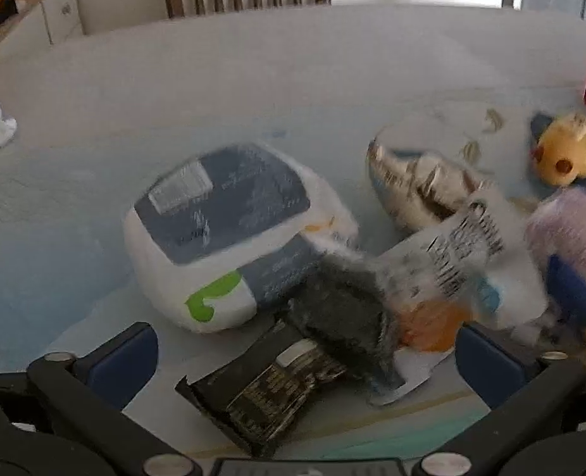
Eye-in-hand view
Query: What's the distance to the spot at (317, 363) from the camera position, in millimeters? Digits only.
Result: 198
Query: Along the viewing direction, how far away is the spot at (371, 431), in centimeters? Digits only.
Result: 20.0
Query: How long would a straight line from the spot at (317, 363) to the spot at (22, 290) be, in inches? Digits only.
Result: 7.7
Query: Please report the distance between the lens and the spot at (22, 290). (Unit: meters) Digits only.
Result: 0.266
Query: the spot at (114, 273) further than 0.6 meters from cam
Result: No.
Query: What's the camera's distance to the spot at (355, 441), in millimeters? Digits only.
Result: 196
